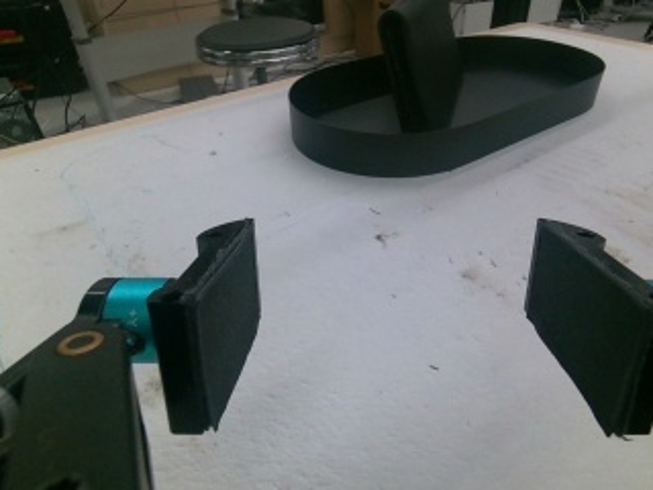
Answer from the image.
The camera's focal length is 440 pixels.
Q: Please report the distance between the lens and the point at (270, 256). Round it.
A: 0.23 m or so.
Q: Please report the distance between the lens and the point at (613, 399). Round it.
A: 0.07 m or so.
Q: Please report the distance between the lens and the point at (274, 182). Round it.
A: 0.29 m or so.
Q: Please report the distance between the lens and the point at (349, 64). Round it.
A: 0.38 m or so.
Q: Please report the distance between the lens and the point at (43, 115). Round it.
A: 2.11 m or so.
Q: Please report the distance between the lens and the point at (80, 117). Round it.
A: 1.97 m or so.
